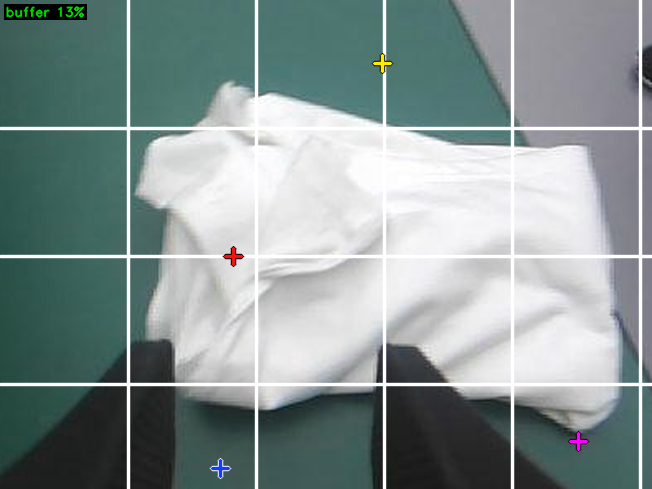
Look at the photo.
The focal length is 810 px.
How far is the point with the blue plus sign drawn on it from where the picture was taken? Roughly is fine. about 45 centimeters
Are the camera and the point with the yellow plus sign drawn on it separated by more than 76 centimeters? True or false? false
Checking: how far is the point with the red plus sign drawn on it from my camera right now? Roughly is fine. about 48 centimeters
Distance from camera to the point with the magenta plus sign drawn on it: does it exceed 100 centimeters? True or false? false
